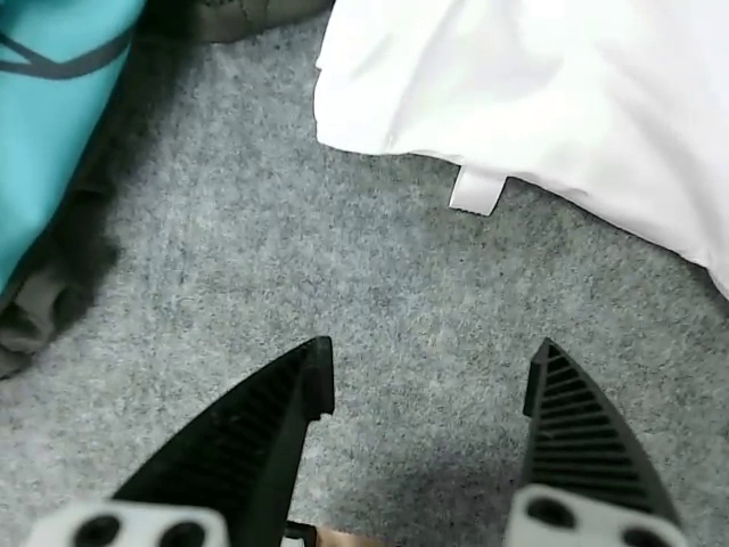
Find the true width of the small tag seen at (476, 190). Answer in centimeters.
1.5 centimeters
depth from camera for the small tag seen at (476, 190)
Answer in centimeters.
17.1 centimeters
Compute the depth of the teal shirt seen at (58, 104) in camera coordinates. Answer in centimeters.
13.3 centimeters
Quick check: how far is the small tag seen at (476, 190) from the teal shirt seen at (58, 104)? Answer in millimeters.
124 millimeters
